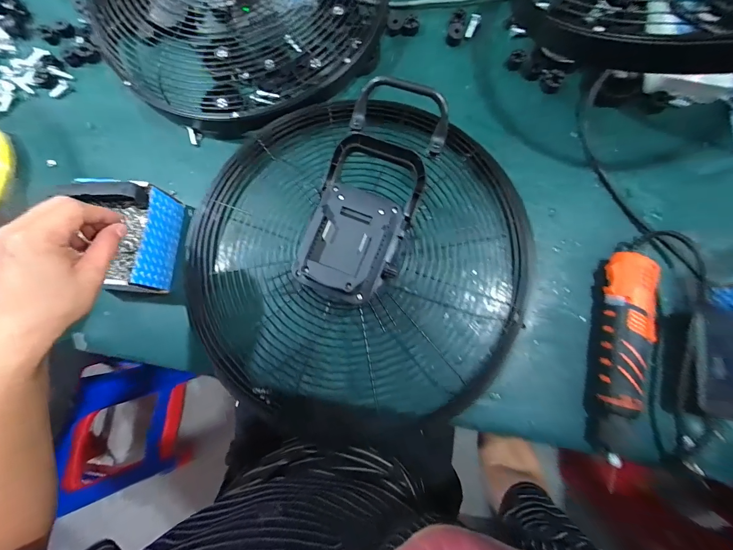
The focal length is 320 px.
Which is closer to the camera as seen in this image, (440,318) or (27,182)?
(440,318)

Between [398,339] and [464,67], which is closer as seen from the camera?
[398,339]

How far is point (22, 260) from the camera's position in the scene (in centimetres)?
25.7

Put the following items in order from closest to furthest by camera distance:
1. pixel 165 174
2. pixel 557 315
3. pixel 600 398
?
1. pixel 600 398
2. pixel 557 315
3. pixel 165 174

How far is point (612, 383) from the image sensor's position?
361 millimetres

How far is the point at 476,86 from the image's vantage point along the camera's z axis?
47.9cm

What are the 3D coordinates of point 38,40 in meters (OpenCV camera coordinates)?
(-0.532, -0.380, 0.521)

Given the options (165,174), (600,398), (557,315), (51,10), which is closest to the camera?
(600,398)

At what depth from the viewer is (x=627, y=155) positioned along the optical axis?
0.427 meters

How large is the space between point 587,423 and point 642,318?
136 mm

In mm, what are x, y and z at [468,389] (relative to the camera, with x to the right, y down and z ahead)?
(126, 141, 396)

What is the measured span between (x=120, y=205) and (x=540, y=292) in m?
0.550

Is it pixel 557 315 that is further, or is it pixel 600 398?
pixel 557 315

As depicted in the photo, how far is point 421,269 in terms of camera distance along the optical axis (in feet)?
1.432

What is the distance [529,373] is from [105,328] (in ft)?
1.854

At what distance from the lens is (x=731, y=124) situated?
429mm

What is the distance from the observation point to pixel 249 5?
488 mm

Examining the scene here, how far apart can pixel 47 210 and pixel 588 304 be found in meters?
0.572

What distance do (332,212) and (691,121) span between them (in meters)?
0.592

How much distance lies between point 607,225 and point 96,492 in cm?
121.2

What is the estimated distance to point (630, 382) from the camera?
350mm

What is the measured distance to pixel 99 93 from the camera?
0.498m

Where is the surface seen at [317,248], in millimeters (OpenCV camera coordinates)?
(-51, -28, 330)
